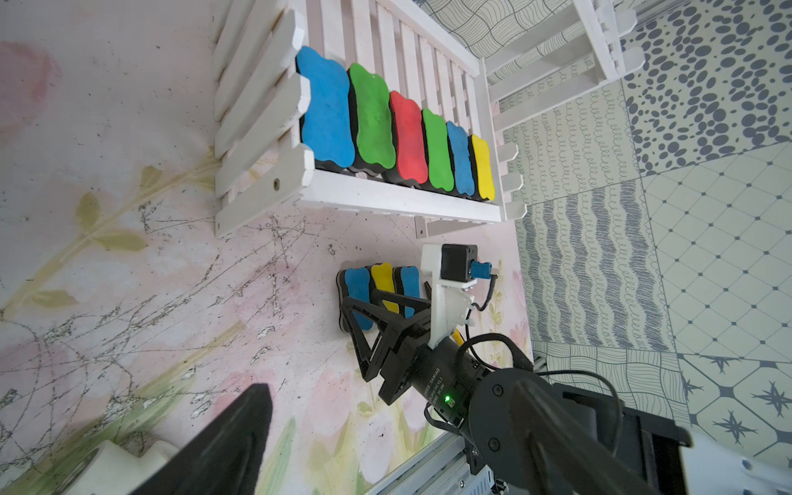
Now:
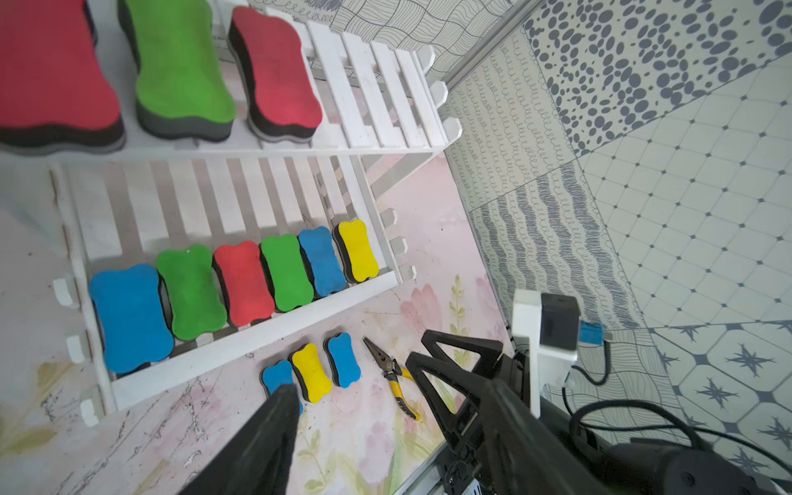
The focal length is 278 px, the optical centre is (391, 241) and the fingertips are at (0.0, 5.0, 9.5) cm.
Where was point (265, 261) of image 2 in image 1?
[424, 129]
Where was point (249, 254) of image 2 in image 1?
[414, 114]
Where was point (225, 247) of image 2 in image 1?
[398, 94]
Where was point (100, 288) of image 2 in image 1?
[307, 62]
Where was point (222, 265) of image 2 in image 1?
[395, 109]
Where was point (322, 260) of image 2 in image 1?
[461, 158]
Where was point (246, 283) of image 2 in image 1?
[410, 139]
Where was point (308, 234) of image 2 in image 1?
[453, 127]
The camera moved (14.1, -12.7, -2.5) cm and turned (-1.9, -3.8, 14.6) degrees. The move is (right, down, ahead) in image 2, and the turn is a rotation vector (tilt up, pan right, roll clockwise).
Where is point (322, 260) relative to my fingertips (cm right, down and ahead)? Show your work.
Match in image 1: (461, 158)
Lens distortion: small
Without the rotation = (461, 158) rotated by (1.9, 3.8, -14.6) degrees = (456, 129)
Parallax in x = 456 - 322 = 134 px
Pixels from centre = 456 - 391 = 65 px
Depth = (focal length * move right - pixels from centre * move ahead) / parallax = (278 * 14.1 - 65 * (-2.5)) / 134 = (3919.8 - (-162.5)) / 134 = 4082.3 / 134 = 30.5 cm
Right of the camera ~ -7.5 cm
Down from the camera ~ 1.9 cm
From the fingertips = (right, down, depth) - fingertips = (-7.5, 1.9, 30.5) - (0.0, 5.0, 9.5) = (-7.5, -3.1, 21.0) cm
Would the fingertips close on that exact spot? no
